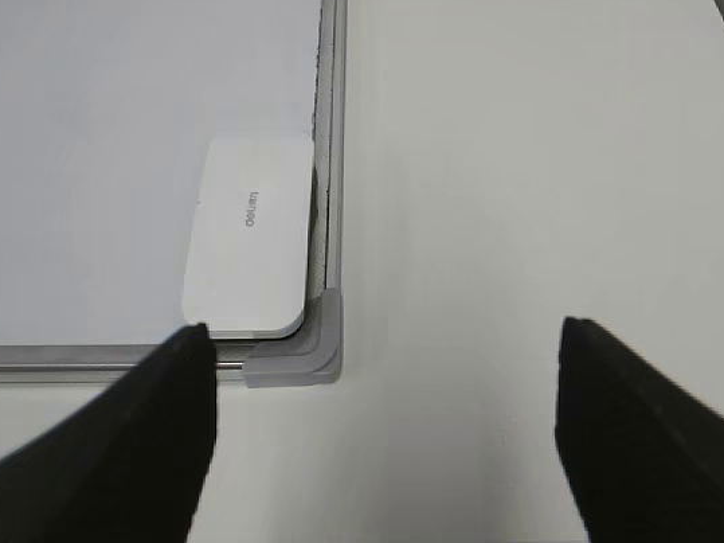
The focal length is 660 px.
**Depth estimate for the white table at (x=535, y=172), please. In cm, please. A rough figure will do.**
approx. 41 centimeters

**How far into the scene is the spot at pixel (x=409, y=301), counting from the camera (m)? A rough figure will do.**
approx. 0.36 meters

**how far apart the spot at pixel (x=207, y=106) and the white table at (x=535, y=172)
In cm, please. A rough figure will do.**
approx. 22 centimeters

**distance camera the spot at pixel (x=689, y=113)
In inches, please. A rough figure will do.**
approx. 17 inches

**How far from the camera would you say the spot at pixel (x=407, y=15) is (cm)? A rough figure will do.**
approx. 49 centimeters

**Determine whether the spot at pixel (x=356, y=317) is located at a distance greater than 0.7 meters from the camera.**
no

